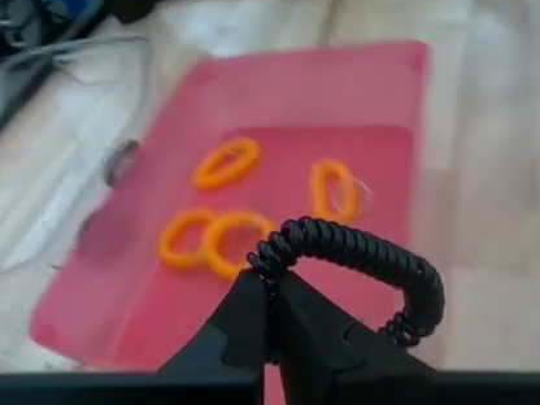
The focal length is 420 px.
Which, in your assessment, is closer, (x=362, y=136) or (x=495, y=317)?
(x=495, y=317)

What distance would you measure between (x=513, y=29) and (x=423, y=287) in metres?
0.387

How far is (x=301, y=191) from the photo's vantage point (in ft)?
1.071

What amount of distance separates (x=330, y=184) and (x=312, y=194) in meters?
0.016

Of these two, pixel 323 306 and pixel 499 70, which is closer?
pixel 323 306

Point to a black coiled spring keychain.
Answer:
(358, 266)

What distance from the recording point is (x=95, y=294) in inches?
10.24

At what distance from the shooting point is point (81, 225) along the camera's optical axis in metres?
0.354

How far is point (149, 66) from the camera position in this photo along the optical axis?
0.534m

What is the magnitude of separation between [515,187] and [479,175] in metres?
0.023

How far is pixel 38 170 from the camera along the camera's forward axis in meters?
0.438

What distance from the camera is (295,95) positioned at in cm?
34.9

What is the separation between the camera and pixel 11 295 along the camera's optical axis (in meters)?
0.317

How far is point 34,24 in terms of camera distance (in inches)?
113.25

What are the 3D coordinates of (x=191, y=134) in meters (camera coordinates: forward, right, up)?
(0.359, -0.068, 0.058)

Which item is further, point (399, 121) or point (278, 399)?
point (399, 121)

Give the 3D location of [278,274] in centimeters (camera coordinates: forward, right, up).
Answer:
(10.1, 0.2, -1.7)

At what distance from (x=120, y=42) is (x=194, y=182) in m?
0.375
